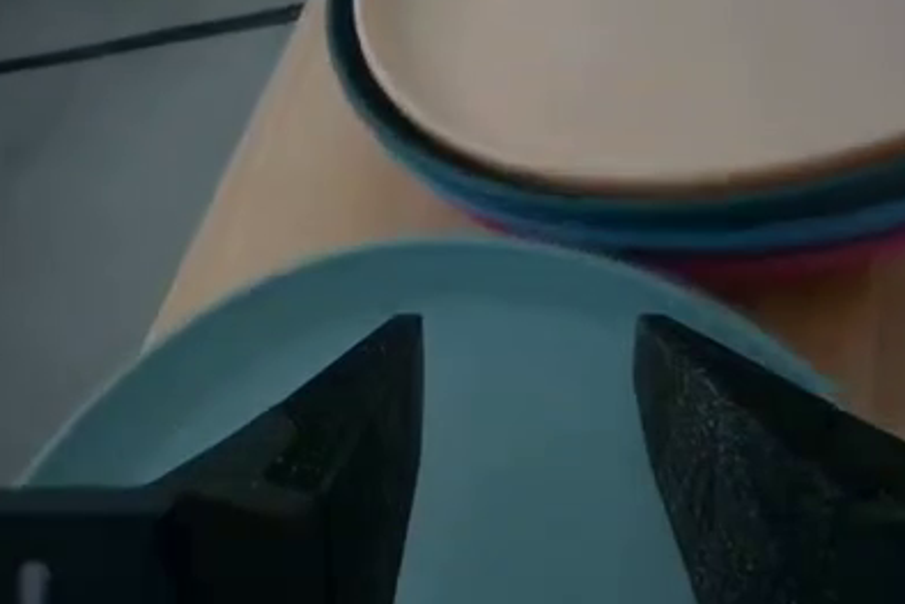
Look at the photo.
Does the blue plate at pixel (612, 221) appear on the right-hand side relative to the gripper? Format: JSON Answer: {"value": true}
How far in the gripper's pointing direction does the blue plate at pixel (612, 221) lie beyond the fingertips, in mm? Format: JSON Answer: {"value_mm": 46}
